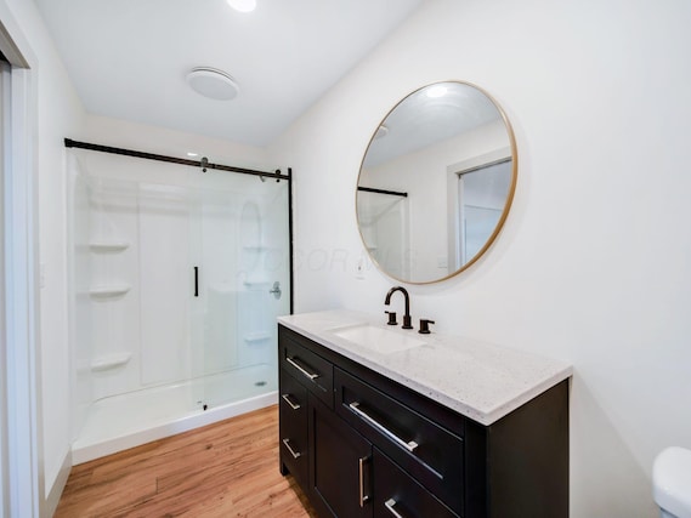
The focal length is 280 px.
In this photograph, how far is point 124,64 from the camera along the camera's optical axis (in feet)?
5.80

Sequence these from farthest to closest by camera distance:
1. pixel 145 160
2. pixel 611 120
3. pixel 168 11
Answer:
pixel 145 160
pixel 168 11
pixel 611 120

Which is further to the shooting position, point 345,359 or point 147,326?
point 147,326

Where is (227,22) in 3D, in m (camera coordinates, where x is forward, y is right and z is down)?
(1.46, -0.62, -1.24)

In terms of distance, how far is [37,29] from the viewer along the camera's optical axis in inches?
51.6

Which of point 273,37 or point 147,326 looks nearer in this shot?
point 273,37

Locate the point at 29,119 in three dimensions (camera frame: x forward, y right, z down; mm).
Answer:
(1207, -1396, -615)

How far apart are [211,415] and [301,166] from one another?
215 cm

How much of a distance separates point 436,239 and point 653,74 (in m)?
0.82

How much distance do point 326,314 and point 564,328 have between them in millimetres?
1195

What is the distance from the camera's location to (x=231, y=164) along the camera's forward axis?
8.00 feet

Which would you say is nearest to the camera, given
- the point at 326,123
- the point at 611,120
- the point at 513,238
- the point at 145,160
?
the point at 611,120

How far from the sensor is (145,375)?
8.28ft

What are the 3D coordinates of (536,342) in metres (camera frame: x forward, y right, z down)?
(1.04, 0.69, 0.31)

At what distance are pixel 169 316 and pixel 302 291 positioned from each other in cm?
136

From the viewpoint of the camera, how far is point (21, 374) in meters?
1.15

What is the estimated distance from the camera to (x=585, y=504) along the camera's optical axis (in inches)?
37.0

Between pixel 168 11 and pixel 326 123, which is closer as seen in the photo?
pixel 168 11

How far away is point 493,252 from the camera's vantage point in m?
1.16

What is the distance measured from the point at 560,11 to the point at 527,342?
1166mm

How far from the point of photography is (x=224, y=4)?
1354 millimetres

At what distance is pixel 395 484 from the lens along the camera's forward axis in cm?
88

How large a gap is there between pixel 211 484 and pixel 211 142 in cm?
290
